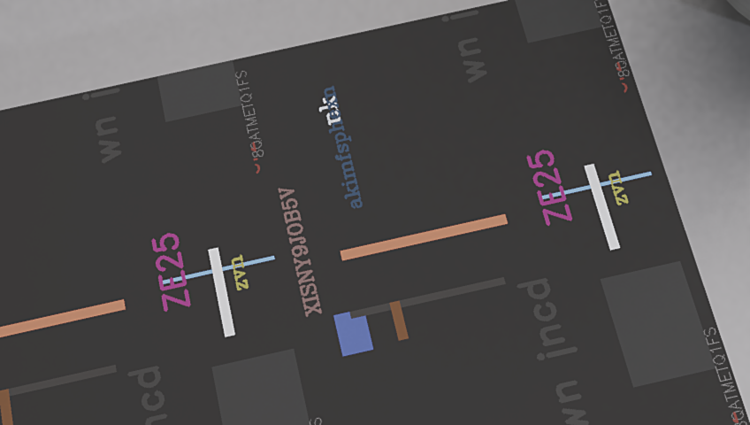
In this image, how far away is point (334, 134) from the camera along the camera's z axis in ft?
1.24

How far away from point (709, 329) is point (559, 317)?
3.4 centimetres

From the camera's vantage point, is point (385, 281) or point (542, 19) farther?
point (542, 19)

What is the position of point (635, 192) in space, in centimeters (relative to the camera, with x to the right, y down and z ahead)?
(6.2, -0.5, 36.7)

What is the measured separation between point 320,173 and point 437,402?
6.4cm

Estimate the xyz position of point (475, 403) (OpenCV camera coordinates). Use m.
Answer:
(0.022, 0.043, 0.348)

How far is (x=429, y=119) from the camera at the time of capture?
377mm

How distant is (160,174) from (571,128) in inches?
3.93

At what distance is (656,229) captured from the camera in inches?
14.28

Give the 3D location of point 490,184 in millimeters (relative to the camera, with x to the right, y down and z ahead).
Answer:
(27, -7, 370)

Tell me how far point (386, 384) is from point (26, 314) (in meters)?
0.09

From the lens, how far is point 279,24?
16.51 inches

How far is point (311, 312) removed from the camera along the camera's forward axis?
358 millimetres

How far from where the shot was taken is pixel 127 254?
0.37 m

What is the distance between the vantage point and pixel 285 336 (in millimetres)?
356

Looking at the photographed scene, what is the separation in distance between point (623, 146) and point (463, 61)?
1.77 inches

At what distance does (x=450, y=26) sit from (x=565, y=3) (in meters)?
0.03

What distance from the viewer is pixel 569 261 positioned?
0.36m

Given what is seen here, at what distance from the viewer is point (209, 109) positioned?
0.38 meters
